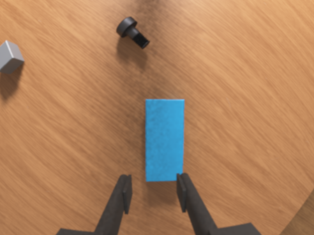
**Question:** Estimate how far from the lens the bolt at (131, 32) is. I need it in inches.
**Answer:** 9.9

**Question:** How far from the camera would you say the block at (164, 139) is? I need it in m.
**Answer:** 0.254

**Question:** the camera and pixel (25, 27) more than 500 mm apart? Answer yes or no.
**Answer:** No.

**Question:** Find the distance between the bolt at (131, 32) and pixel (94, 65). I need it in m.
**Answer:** 0.071

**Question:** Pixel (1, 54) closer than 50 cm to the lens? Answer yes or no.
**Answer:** Yes.

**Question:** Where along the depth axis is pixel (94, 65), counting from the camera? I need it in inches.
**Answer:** 10.8

